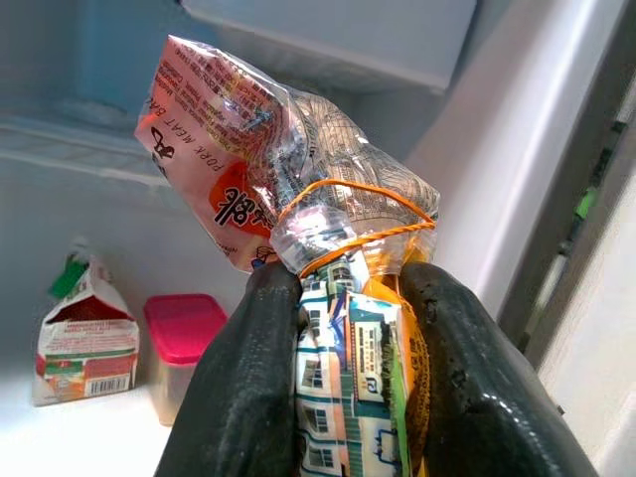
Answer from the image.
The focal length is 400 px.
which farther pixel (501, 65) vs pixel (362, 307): pixel (501, 65)
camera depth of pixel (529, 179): 0.204 m
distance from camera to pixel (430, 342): 0.067 m
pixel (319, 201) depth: 0.089 m
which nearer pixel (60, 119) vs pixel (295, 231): pixel (295, 231)
